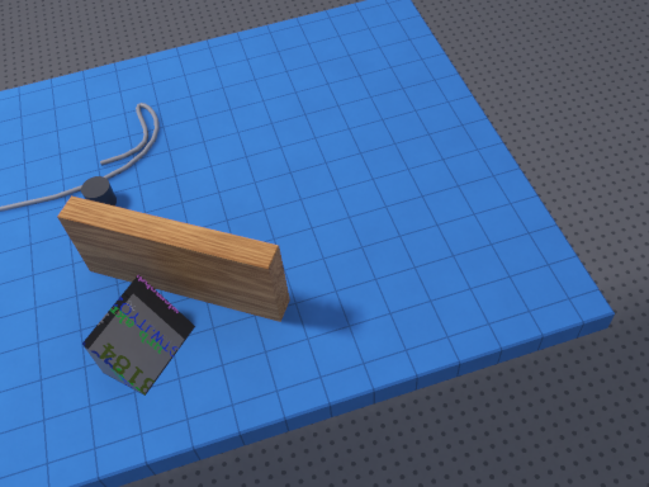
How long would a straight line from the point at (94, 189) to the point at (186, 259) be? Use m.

roughly 0.179 m

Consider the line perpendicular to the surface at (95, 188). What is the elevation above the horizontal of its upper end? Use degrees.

roughly 90°

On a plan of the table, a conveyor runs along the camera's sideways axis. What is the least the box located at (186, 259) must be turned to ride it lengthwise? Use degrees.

roughly 19°

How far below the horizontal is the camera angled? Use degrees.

roughly 54°

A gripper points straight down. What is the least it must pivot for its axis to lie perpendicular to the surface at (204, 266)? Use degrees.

roughly 90°

